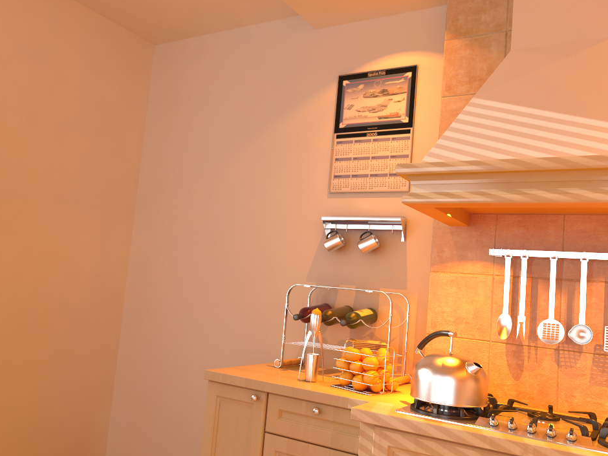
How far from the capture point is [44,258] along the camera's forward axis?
9.88 feet

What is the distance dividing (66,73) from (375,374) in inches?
90.9

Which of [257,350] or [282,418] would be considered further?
[257,350]

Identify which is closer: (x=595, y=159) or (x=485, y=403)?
(x=595, y=159)

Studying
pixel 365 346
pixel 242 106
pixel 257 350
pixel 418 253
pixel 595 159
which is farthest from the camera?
pixel 242 106

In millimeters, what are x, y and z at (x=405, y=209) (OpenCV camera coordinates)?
(463, -83, 2632)

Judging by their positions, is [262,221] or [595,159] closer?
[595,159]

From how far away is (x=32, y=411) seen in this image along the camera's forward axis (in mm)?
2964

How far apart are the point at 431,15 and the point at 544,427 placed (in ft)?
6.14

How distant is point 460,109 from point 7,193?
2.19 m

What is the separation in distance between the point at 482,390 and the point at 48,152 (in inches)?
96.3

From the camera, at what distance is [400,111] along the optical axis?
2.71 m

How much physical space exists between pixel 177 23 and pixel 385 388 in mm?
2357

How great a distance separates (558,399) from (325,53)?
6.39 ft

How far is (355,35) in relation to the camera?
2899mm

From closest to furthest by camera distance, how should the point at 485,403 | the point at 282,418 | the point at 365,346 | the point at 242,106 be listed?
the point at 485,403, the point at 282,418, the point at 365,346, the point at 242,106

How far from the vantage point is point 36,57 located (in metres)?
2.95

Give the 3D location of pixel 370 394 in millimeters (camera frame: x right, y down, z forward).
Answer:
(237, 598, 2056)

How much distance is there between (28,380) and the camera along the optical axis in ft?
9.66

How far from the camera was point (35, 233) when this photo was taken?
2962 mm

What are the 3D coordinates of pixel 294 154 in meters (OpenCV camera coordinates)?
(-0.05, -0.38, 2.99)

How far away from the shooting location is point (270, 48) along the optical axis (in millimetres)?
3169

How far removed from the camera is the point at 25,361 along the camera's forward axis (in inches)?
115
